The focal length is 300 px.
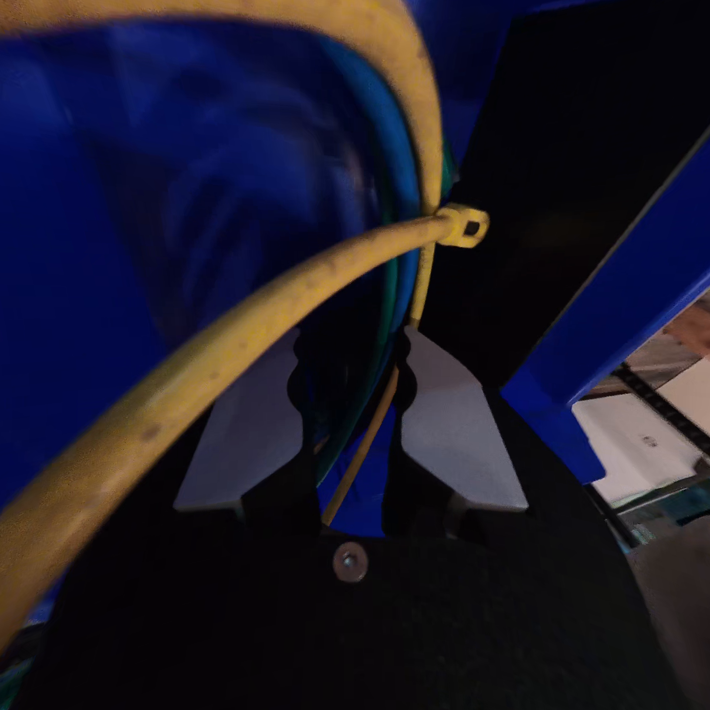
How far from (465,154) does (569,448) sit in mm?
210

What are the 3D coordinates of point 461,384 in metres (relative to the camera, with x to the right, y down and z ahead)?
(0.033, 0.009, 0.093)

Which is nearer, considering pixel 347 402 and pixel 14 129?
pixel 14 129

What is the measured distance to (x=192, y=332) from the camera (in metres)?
0.146

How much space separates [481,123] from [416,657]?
148mm

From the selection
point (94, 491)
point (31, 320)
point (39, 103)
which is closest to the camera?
point (94, 491)

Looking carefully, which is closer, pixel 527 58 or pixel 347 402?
pixel 527 58

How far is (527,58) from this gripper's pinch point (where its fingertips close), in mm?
110

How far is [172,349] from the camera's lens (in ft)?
0.489

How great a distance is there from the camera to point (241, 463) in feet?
0.227

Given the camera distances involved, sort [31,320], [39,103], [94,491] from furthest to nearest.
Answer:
[31,320]
[39,103]
[94,491]

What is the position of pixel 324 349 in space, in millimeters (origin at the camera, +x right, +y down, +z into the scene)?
(-17, -3, 160)

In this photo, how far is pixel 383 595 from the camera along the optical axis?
1.78 inches

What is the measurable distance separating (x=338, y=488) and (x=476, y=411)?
101 millimetres

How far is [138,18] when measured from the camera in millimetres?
76

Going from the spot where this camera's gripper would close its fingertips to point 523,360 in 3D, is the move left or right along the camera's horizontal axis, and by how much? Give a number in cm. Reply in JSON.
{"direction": "right", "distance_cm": 6.0}

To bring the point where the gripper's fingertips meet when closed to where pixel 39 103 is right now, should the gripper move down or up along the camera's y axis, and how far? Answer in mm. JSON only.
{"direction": "up", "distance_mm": 59}

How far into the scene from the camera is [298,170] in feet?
0.363

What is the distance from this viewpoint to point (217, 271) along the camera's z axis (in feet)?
0.422

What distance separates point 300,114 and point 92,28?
5.4 cm

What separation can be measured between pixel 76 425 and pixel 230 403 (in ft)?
0.291

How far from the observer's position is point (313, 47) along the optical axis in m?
0.089

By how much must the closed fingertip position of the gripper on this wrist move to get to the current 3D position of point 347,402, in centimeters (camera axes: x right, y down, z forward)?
(-0.2, 3.5, 1.2)

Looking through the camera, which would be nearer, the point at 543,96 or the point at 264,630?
the point at 264,630

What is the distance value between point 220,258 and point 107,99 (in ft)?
0.176

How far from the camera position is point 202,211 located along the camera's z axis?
0.364ft

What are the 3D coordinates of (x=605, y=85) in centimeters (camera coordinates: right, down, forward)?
(6.1, -6.6, 7.3)
